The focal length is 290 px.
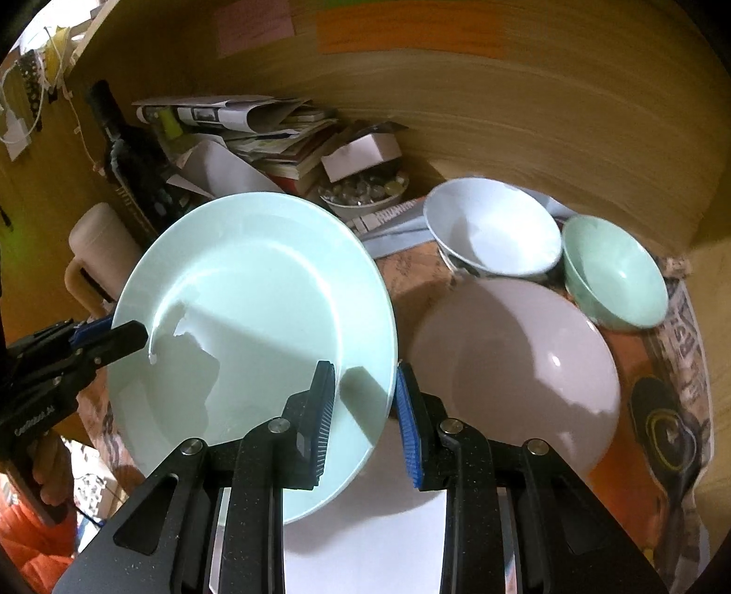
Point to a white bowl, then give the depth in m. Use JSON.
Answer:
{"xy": [494, 225], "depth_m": 0.294}

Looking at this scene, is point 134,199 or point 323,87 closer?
point 134,199

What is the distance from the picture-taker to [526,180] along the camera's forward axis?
0.285 m

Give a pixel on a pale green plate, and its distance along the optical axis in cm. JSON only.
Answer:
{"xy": [256, 291], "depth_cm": 15.2}

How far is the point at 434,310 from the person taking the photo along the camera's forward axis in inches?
7.56

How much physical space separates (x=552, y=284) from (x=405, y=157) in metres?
0.232

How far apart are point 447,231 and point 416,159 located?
0.113 metres

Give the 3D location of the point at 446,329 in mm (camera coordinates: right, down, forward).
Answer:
(57, 23, 197)

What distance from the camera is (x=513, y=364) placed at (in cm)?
19.9

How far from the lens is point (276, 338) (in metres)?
0.144

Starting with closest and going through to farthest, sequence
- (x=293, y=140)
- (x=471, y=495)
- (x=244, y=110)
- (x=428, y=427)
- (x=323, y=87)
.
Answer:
(x=471, y=495) → (x=428, y=427) → (x=244, y=110) → (x=293, y=140) → (x=323, y=87)

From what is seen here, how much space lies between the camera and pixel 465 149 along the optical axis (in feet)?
0.959

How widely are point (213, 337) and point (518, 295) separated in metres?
0.212

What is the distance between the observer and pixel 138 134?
195 millimetres

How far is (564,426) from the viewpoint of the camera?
6.05 inches

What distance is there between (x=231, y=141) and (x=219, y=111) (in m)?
0.042

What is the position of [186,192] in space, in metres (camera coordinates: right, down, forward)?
(-0.205, -0.121, 0.270)

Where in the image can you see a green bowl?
[616, 272]

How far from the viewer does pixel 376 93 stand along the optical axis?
278mm

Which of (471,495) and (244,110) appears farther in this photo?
(244,110)

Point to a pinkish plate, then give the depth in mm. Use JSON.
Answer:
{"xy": [513, 375], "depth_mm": 196}
